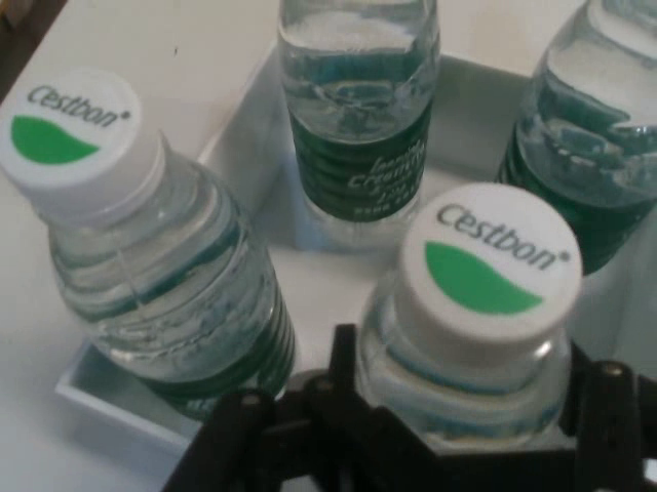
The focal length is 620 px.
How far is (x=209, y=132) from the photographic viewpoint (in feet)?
1.182

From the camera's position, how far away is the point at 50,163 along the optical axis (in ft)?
0.399

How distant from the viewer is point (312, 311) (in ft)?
0.999

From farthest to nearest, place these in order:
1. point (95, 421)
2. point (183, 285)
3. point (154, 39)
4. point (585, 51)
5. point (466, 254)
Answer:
point (154, 39)
point (95, 421)
point (585, 51)
point (183, 285)
point (466, 254)

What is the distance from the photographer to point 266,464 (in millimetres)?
126

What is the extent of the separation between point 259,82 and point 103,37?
7.02 inches

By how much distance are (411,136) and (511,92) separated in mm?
66

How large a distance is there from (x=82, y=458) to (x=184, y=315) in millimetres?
154

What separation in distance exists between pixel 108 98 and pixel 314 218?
0.610ft

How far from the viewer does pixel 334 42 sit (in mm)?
207

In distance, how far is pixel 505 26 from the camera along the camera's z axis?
1.275 feet

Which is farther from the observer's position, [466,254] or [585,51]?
[585,51]

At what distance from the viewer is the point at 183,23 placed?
1.315 feet

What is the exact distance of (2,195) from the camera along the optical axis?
1.131ft

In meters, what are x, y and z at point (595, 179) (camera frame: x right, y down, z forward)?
(0.089, -0.022, 0.209)

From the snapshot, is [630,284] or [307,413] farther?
[630,284]

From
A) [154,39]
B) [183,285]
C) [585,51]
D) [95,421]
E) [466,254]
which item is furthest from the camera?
[154,39]

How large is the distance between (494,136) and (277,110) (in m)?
0.107

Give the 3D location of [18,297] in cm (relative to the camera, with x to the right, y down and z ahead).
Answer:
(-15.6, 2.7, 31.6)

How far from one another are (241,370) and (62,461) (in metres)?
0.127

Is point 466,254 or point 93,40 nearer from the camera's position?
point 466,254

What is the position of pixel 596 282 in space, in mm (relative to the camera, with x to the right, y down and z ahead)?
(131, 18, 306)

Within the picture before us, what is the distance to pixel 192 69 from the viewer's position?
383 mm
